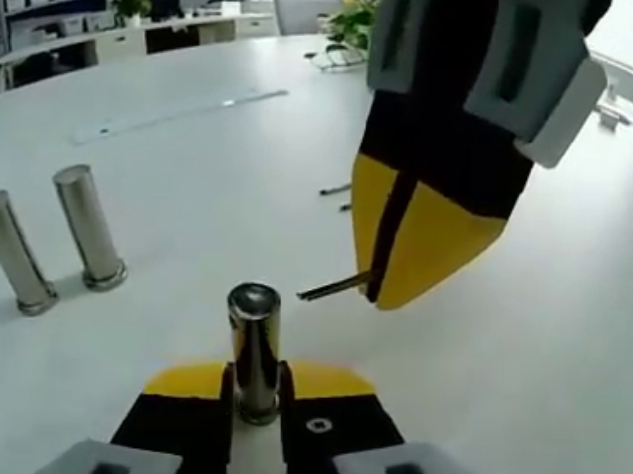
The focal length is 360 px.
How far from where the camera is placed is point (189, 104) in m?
0.42

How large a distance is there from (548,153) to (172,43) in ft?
12.90

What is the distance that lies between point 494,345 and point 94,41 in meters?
2.96

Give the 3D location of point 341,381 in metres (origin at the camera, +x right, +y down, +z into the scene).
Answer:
(0.008, 0.040, 0.094)

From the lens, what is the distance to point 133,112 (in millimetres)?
395

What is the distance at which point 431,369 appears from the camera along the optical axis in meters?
0.15

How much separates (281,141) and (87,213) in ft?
0.71

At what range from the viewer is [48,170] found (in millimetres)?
262

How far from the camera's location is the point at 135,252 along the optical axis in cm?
19.0

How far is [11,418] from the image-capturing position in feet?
0.31

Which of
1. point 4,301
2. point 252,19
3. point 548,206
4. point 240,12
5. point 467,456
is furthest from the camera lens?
point 240,12

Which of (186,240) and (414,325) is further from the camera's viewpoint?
(186,240)

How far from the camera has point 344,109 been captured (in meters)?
0.42

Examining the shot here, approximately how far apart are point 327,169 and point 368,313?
15.0 cm

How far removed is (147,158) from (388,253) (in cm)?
25.6

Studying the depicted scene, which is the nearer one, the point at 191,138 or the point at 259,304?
the point at 259,304

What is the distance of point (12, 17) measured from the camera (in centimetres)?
270.4

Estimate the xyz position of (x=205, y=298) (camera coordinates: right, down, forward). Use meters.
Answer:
(-0.054, 0.031, 0.170)

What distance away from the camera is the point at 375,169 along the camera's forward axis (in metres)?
0.11

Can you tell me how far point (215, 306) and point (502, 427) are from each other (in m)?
0.14

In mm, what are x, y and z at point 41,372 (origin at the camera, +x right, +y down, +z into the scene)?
(-117, 65, 117)

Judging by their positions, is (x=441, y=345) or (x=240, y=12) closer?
(x=441, y=345)

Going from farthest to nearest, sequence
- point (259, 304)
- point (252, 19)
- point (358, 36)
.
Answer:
point (252, 19) → point (358, 36) → point (259, 304)
